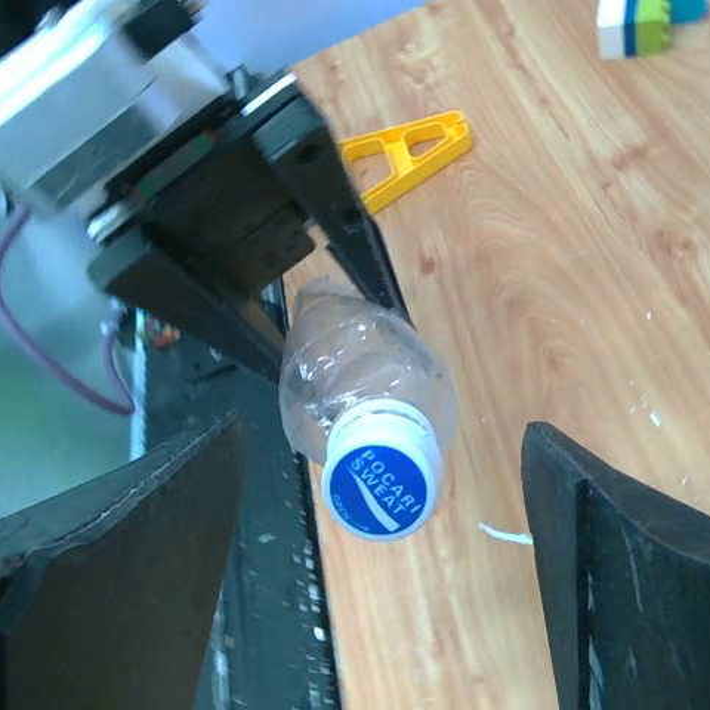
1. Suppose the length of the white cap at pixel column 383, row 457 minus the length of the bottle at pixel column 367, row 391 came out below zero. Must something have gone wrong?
No
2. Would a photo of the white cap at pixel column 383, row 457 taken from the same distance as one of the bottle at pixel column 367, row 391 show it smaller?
Yes
